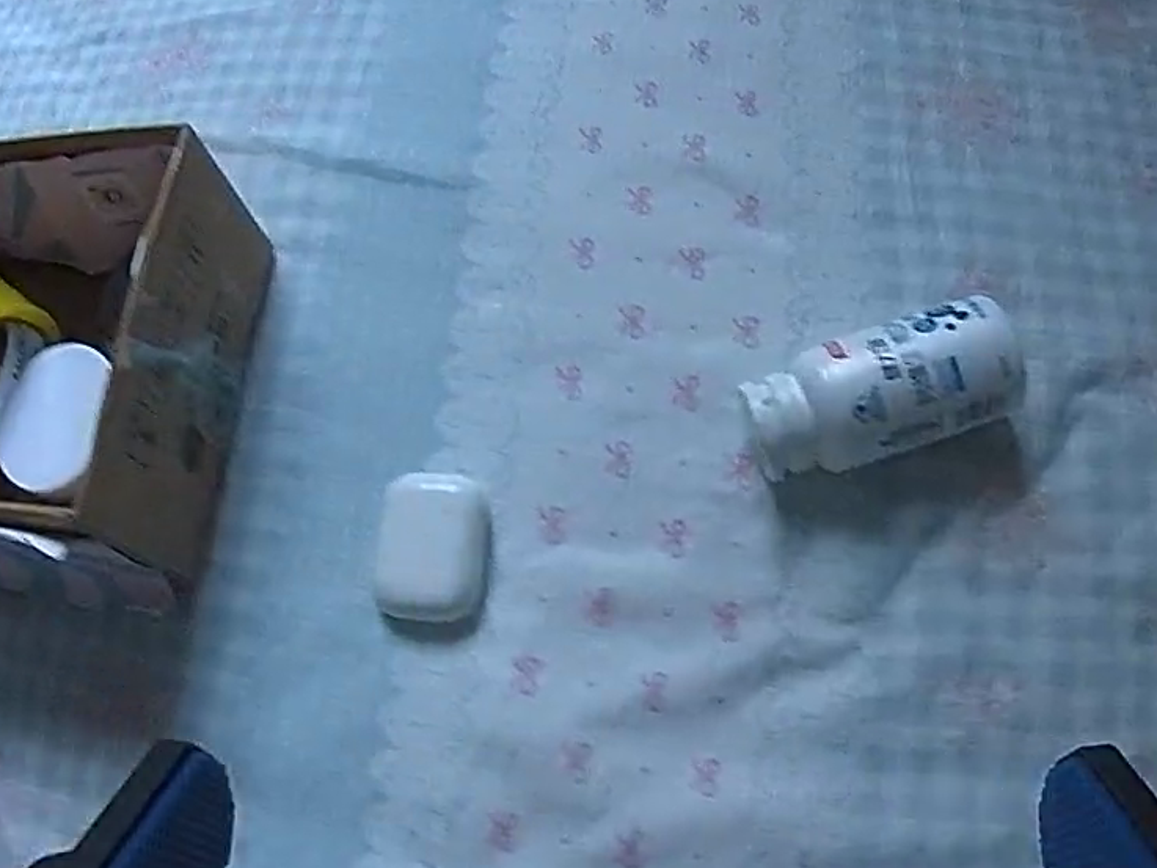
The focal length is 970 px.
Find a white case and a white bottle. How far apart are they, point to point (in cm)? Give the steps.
White case: at (430, 547), depth ≈ 35.9 cm
White bottle: at (884, 383), depth ≈ 33.0 cm
Offset in the image plane ≈ 17.5 cm
Depth offset = 35.9 − 33.0 = 2.9 cm
Total distance = √(offset in the image plane² + depth offset²) = √(17.5² + 2.9²) = 17.7 cm
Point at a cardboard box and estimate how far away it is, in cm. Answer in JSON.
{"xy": [189, 415], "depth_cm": 35.0}
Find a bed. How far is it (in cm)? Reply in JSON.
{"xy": [942, 36], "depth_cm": 42.5}
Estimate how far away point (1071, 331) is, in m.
0.372
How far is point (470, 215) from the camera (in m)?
0.413
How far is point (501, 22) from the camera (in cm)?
44.6
